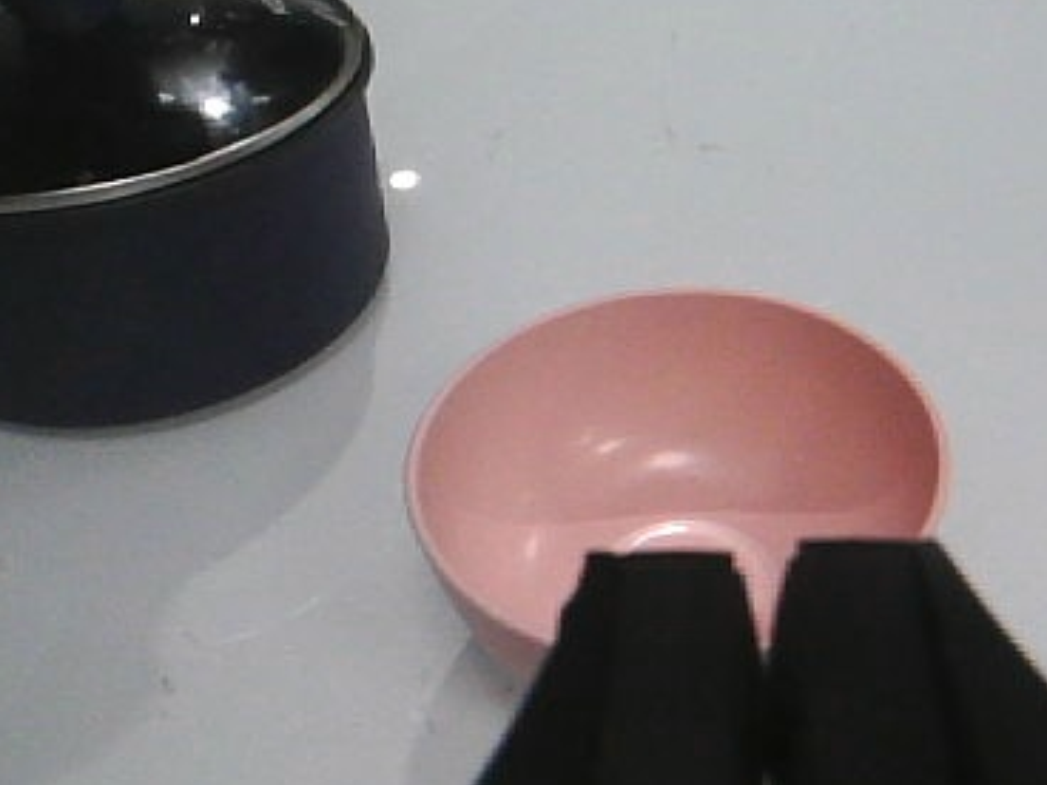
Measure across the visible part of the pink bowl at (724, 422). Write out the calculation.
Real size ≈ 13.4 cm
Opposite edges: (410, 511), (941, 429)
Apparent size = √((941 - 410)² + (511 - 429)²) = 537 px
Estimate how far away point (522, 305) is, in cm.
50.1
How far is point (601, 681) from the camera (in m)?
0.091
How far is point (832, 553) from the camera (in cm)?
11.1
